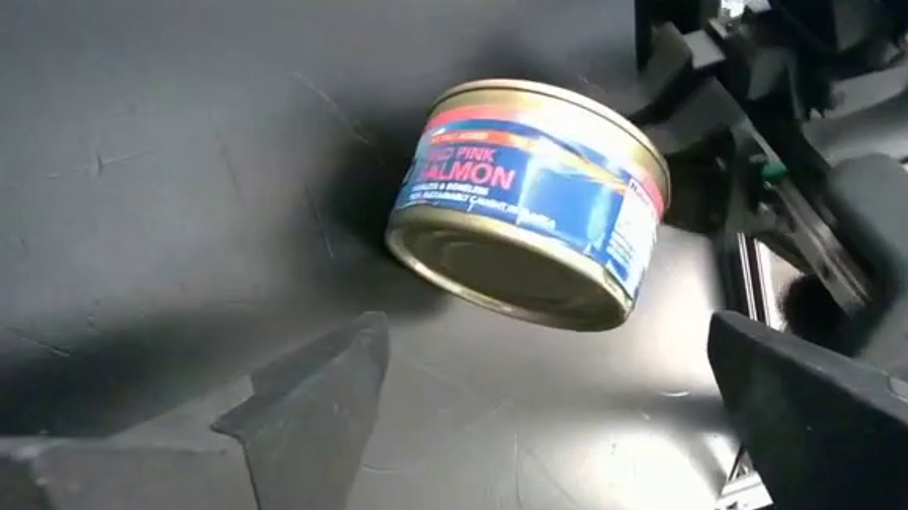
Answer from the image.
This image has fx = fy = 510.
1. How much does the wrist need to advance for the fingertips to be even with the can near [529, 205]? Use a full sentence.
The gripper's remaining advance to be level with the can near [529, 205] is 1.1 inches.
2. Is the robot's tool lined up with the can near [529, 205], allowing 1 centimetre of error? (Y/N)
N
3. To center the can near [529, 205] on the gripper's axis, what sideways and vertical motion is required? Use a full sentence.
It's 0.2 inches to the left and 0.8 inches up in the gripper's frame.
